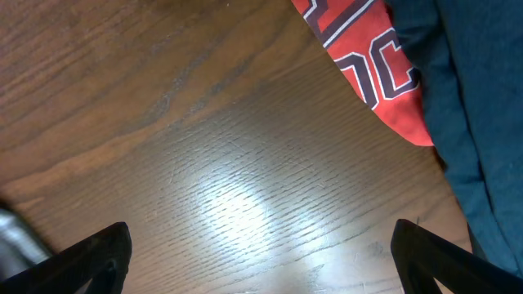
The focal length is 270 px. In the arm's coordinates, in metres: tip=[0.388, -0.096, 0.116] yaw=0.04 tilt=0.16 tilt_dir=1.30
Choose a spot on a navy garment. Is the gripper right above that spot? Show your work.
Navy garment: pixel (460, 36)
Where the gripper would land: (252, 145)
Offset right in the image ≈ 0.122 m
Offset up in the image ≈ 0.080 m
Image right, in the arm's axes = (cos(yaw), sin(yaw)) = (cos(0.04), sin(0.04)) = (0.999, 0.040)
Image up, in the arm's axes = (-sin(yaw), cos(yaw)) = (-0.040, 0.999)
Move = offset right × image right + offset up × image up = 0.122 × (0.999, 0.040) + 0.080 × (-0.040, 0.999) = (0.119, 0.085) m
Target = tip + move = (0.388, -0.096) + (0.119, 0.085) = (0.507, -0.011) m
Length of the move = √(0.119² + 0.085²) = 0.146 m
Lined up (within 0.02 m)? 0.146 ≥ 0.02, so no
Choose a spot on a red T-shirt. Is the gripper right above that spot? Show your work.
Red T-shirt: pixel (349, 23)
Where the gripper would land: (252, 145)
Offset right in the image ≈ 0.065 m
Offset up in the image ≈ 0.090 m
Image right, in the arm's axes = (cos(yaw), sin(yaw)) = (cos(0.04), sin(0.04)) = (0.999, 0.040)
Image up, in the arm's axes = (-sin(yaw), cos(yaw)) = (-0.040, 0.999)
Move = offset right × image right + offset up × image up = 0.065 × (0.999, 0.040) + 0.090 × (-0.040, 0.999) = (0.061, 0.093) m
Target = tip + move = (0.388, -0.096) + (0.061, 0.093) = (0.449, -0.003) m
Length of the move = √(0.061² + 0.093²) = 0.111 m
Lined up (within 0.02 m)? 0.111 ≥ 0.02, so no
